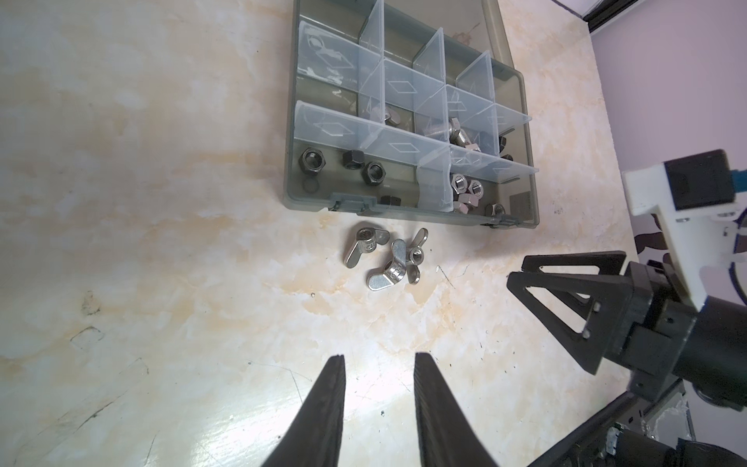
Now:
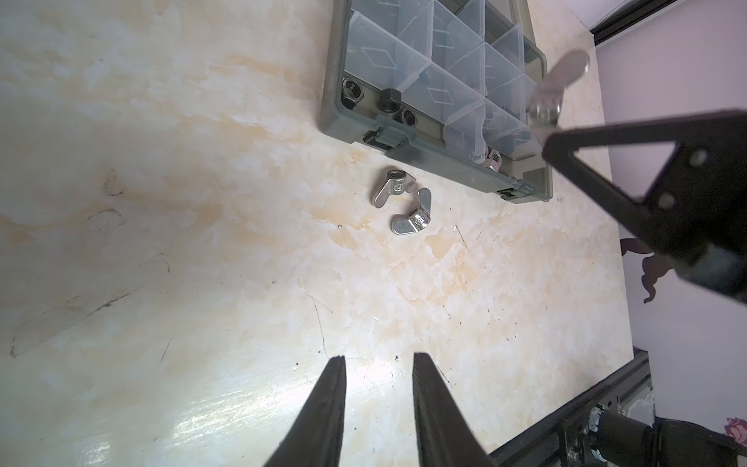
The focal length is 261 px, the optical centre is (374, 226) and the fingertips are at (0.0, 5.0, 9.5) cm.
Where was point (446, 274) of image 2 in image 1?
[431, 317]
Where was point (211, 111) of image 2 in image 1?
[176, 213]
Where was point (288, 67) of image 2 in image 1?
[248, 150]
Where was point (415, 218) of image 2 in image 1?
[390, 272]
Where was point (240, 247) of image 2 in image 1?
[214, 336]
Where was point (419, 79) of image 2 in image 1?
[378, 139]
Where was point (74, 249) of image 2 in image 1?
[61, 371]
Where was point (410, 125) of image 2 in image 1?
[376, 181]
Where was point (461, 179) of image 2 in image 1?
[438, 221]
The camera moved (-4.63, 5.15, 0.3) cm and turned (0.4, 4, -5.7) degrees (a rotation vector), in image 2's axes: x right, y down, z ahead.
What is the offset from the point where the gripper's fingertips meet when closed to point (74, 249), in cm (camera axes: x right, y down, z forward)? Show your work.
Same point in image 1: (61, 371)
Lens distortion: small, but non-square pixels can throw off triangulation
Depth ≈ 13.9 cm
Right of the camera = (x − centre x) × depth ÷ focal length = (74 − 374) × 13.9 ÷ 261 = -16.0 cm
Down from the camera = (y − centre y) × depth ÷ focal length = (249 − 226) × 13.9 ÷ 261 = 1.2 cm
Offset = (right, down, depth) − fingertips = (-16.0, 1.2, 13.9) − (0.0, 5.0, 9.5) = (-16.0, -3.8, 4.4) cm
Between the fingers? no
